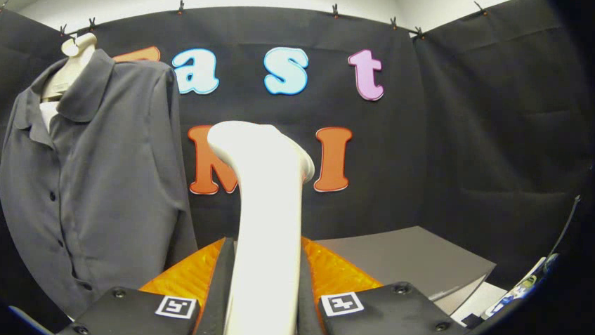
1. How far away from the viewer does pixel (279, 1) sit?
Around 128.3 cm.
2. Find the distance between the grey shirt located at (93, 187) and the camera.
Around 23.0 cm.
3. Looking at this photo, is pixel (419, 110) or pixel (284, 57) farther from where the picture was taken?
Pixel (419, 110).
